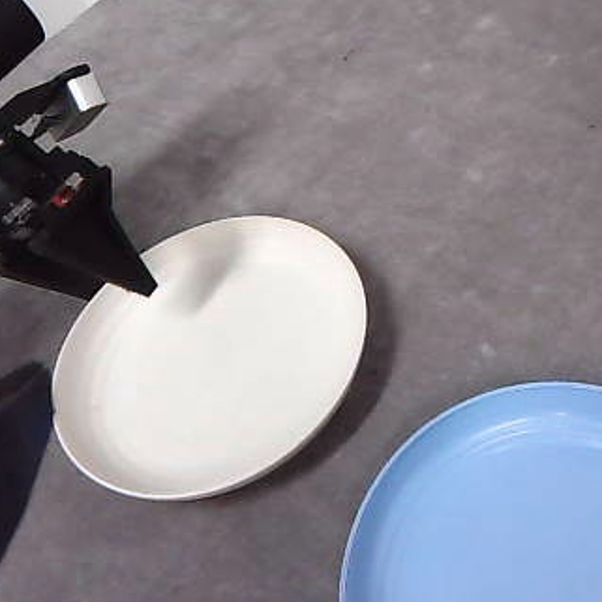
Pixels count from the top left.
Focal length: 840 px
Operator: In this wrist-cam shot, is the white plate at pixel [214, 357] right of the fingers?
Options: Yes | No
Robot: No
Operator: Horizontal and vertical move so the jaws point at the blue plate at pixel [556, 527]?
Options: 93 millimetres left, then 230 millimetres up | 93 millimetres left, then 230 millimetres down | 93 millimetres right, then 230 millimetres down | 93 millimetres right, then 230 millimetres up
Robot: 93 millimetres right, then 230 millimetres down
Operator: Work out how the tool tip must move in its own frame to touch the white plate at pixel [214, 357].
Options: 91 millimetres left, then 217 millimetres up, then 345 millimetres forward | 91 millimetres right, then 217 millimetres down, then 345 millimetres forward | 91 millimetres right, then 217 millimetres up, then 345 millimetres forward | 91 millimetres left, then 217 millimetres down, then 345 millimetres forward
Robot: 91 millimetres left, then 217 millimetres down, then 345 millimetres forward
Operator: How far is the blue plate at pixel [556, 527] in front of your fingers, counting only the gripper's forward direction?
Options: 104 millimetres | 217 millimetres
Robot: 217 millimetres
